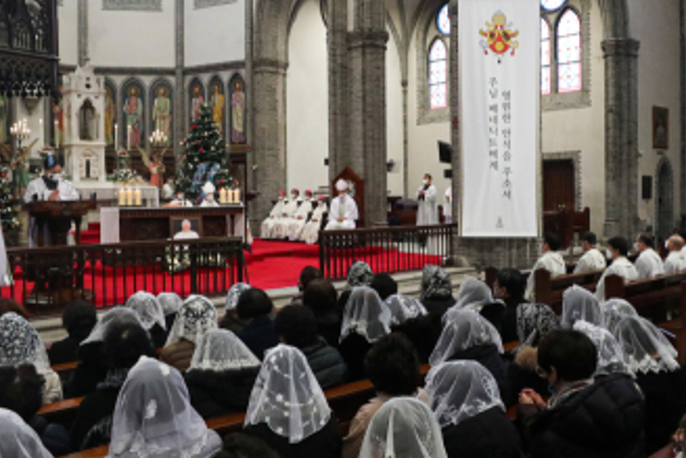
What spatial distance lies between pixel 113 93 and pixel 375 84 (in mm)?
9177

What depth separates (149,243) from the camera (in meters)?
8.61

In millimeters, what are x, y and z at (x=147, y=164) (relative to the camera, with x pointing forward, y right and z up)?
(20316, -4860, 1661)

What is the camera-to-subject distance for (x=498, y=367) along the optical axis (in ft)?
12.3

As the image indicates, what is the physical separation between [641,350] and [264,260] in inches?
425

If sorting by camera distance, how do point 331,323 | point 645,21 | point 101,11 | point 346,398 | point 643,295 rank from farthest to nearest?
point 101,11 → point 645,21 → point 643,295 → point 331,323 → point 346,398

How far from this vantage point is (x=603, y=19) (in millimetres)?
16534

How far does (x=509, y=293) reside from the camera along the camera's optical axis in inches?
225

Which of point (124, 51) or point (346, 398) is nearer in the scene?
point (346, 398)

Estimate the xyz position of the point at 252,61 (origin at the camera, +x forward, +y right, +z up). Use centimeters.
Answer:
(2021, -228, 433)

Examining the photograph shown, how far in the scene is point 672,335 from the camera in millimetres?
5078

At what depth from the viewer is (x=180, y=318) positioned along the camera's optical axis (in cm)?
440

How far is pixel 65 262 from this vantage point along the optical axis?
830cm

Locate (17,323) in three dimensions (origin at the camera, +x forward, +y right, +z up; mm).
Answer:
(4051, -1573, -459)

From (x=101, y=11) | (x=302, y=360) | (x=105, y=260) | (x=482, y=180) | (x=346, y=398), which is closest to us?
(x=302, y=360)

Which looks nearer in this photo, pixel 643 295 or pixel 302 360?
pixel 302 360

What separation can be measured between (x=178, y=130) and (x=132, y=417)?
2017 cm

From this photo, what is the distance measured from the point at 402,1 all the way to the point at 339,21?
5.89 meters

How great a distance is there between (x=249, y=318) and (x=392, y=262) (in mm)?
6559

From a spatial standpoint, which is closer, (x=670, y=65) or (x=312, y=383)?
(x=312, y=383)

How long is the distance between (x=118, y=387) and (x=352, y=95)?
530 inches

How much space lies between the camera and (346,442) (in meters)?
3.17

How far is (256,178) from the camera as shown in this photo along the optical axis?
20114mm
